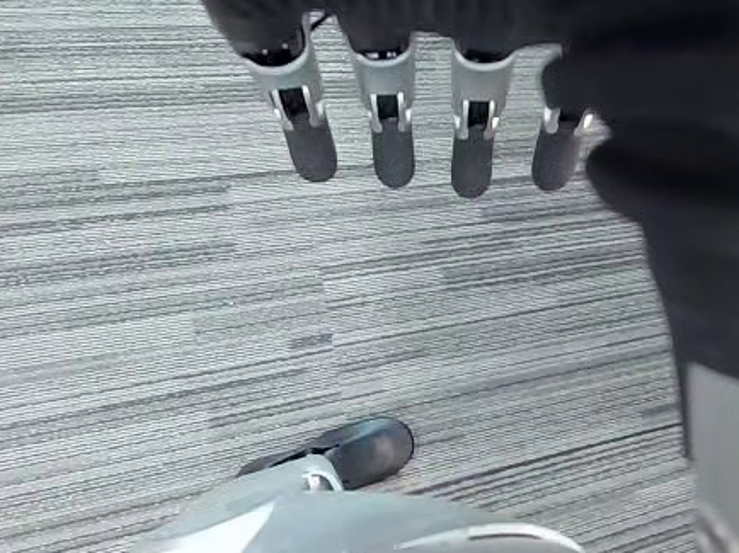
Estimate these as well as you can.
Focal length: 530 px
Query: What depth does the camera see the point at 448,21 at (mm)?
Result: 82 millimetres
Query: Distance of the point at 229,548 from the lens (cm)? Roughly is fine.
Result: 25 centimetres
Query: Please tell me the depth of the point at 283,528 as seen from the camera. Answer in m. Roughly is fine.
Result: 0.15 metres
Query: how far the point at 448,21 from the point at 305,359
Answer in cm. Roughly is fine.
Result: 45 centimetres
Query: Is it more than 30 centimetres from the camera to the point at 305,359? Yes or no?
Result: yes
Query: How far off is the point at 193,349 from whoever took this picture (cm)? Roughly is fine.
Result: 51 centimetres
